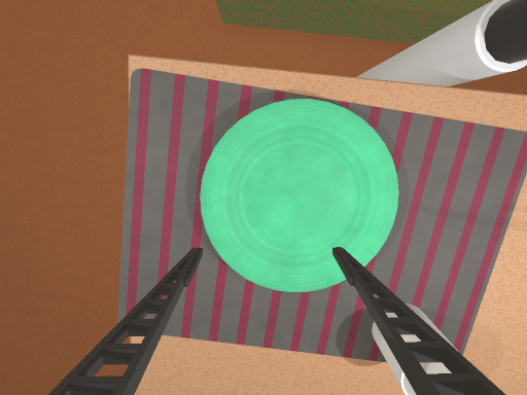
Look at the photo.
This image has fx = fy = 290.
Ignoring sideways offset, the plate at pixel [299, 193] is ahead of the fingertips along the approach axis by 23.4 centimetres.
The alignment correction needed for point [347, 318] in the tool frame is 13.2 centimetres to the right and 22.0 centimetres down.
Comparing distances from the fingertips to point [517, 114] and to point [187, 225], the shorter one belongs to point [187, 225].
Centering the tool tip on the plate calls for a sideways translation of 5.0 centimetres to the right.
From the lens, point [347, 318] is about 46.2 centimetres away.
